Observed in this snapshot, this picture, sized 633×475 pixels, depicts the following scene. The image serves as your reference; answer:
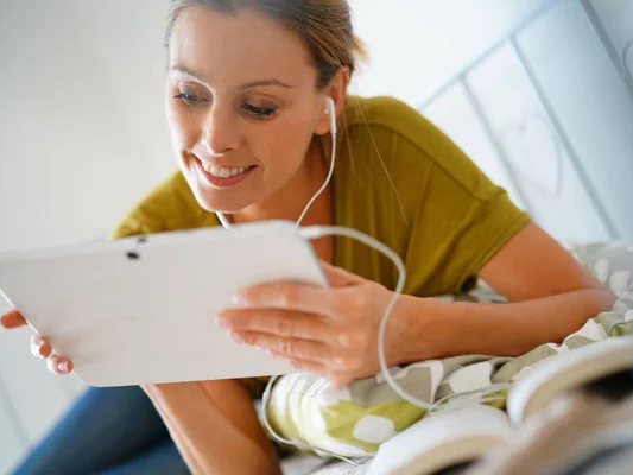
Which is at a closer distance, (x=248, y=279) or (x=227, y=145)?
(x=248, y=279)

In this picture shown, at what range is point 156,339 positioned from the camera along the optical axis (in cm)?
60

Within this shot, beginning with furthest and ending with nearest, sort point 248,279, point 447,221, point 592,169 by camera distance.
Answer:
point 592,169 → point 447,221 → point 248,279

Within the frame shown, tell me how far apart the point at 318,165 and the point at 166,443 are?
517mm

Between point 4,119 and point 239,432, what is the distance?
1.10 metres

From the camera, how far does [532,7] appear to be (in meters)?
1.04

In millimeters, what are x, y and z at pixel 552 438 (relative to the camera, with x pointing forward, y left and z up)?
(235, -88, -75)

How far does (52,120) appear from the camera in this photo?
1.58 m

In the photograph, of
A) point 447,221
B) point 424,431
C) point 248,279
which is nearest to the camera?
point 424,431

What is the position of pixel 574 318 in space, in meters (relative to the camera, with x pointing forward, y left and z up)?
(0.71, -0.29, -0.09)

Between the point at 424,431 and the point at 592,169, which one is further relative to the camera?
the point at 592,169

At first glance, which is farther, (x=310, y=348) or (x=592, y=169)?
(x=592, y=169)

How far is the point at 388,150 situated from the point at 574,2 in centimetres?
36

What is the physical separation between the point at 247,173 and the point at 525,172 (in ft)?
2.04

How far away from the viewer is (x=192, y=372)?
0.65 meters

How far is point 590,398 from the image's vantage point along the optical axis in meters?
0.26

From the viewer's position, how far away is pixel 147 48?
1.68m

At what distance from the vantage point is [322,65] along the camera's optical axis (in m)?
0.78

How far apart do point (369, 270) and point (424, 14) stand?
1.83 ft

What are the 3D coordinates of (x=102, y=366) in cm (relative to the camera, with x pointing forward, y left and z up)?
(65, 22, -13)

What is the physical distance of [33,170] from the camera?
1.53 m

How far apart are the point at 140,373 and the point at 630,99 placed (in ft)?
2.48

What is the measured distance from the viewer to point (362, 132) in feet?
3.02
